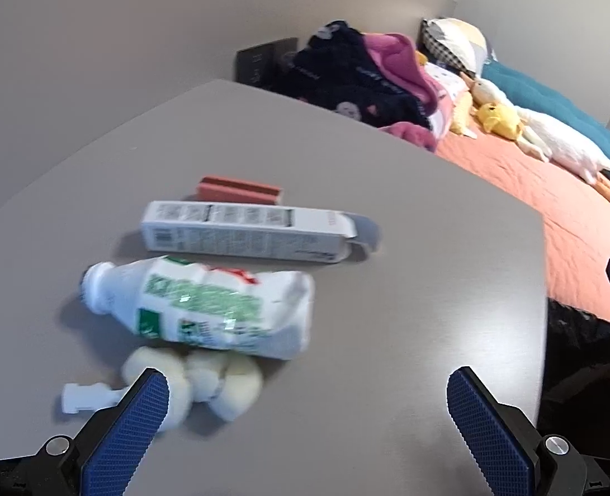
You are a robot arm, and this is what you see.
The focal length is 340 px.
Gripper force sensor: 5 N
1. Is the gap between the camera and the gray tabletop @ (x=364, y=487) smaller than 60 mm? Yes or no?
No.
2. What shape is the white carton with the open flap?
It is a long, narrow rectangular box.
3. what's the gap in depth from the spot at (x=58, y=294) to the spot at (x=363, y=134)
198 mm.
4. Can you see whether the crumpled white bottle @ (x=219, y=306) or the small red box @ (x=240, y=189) is farther from the camera?
The small red box.
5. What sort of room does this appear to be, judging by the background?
It looks like a bedroom, with a bed holding plush toys behind the table.
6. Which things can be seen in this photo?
There is a crumpled bottle, a long white carton, a small red block-like object, and a pale rounded object with a light-coloured tab on a table, with a bed, plush toys and dark and pink fabric behind.
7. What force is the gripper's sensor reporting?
The gripper force sensor reports 5 N.
